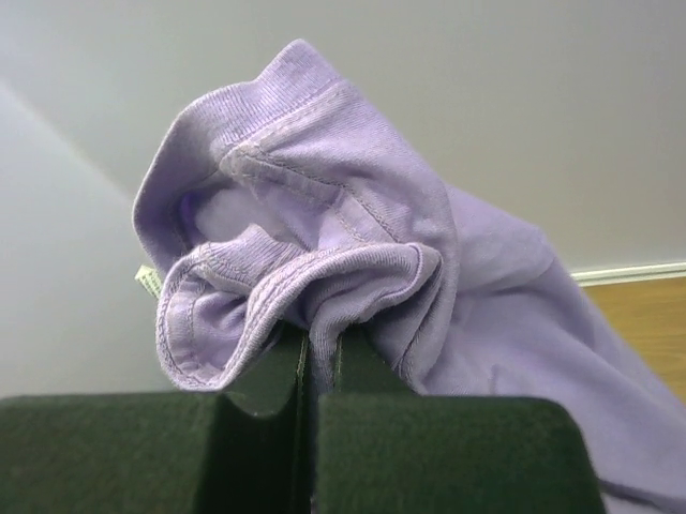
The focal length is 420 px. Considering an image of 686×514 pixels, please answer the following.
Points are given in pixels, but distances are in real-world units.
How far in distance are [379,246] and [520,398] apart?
0.233ft

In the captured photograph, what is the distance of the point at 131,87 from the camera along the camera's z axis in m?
0.707

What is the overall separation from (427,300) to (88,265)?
951 mm

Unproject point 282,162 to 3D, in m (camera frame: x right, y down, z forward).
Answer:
(-0.017, -0.026, 0.111)

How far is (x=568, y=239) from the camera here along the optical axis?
64.7 centimetres

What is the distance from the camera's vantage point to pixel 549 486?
0.095ft

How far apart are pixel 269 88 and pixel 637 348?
62.3 cm

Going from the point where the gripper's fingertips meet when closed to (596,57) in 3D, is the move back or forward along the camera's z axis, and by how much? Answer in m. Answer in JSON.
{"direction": "forward", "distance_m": 0.306}

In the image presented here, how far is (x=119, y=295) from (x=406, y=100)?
740 mm

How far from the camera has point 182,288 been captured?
11.5 cm

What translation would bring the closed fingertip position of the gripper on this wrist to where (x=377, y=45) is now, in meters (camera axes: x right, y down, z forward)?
(0.046, -0.286, 0.372)

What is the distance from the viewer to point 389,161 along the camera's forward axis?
0.110 meters

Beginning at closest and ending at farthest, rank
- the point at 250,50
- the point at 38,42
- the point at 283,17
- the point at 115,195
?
the point at 283,17 → the point at 250,50 → the point at 38,42 → the point at 115,195

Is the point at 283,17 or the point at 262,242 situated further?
the point at 283,17

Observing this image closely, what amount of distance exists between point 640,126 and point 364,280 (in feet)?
1.782

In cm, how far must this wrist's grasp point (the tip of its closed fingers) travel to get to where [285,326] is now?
3.9

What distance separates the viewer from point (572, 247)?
2.154 feet

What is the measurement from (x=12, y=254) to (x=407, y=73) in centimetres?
77.9

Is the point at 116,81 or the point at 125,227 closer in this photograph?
the point at 116,81

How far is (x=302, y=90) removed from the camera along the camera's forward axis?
113 mm

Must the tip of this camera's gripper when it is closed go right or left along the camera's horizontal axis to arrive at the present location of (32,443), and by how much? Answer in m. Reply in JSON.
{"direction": "left", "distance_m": 0.018}

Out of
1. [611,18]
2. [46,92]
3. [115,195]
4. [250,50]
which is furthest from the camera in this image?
[115,195]

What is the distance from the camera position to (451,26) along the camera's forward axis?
0.476 meters

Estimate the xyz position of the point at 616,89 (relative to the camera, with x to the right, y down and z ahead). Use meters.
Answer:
(0.308, -0.193, 0.472)

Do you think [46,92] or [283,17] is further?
[46,92]

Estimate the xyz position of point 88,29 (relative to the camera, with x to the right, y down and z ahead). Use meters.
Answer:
(-0.397, -0.355, 0.641)

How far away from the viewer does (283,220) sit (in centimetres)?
11.5
